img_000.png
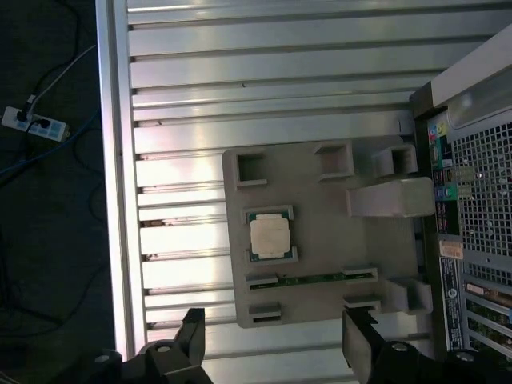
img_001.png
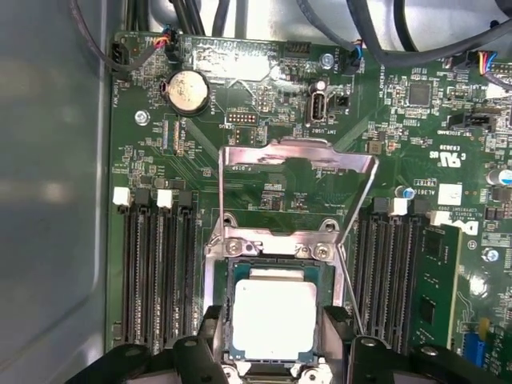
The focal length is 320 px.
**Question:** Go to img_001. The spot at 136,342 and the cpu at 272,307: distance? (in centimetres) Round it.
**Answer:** 8 cm

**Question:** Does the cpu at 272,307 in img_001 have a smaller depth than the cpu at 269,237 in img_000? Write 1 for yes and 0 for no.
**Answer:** 1

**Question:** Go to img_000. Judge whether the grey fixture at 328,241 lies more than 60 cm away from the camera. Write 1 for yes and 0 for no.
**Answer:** 0

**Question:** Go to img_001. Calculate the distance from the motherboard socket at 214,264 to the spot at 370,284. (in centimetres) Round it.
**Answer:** 9 cm

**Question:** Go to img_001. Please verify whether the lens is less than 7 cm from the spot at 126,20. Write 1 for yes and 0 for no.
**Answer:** 0

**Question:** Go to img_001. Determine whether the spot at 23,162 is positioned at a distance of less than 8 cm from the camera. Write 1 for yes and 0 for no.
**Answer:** 0

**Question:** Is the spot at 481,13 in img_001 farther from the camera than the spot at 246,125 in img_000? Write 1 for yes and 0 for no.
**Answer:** 0

